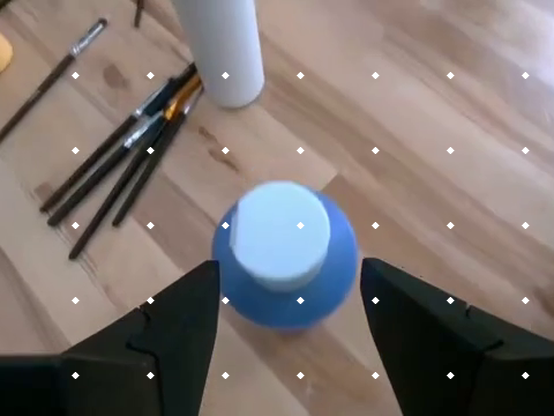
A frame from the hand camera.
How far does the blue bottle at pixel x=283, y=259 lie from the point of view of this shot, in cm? 9.8 centimetres
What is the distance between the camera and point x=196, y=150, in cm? 29.4 centimetres
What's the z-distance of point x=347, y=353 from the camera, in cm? 23.9 centimetres
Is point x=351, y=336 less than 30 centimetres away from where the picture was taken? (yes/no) Yes
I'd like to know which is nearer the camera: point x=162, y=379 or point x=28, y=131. Point x=162, y=379
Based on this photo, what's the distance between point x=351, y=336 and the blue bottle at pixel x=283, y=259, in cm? 16.7 centimetres
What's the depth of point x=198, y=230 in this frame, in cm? 27.2 centimetres
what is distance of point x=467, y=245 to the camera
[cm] 25.8 centimetres
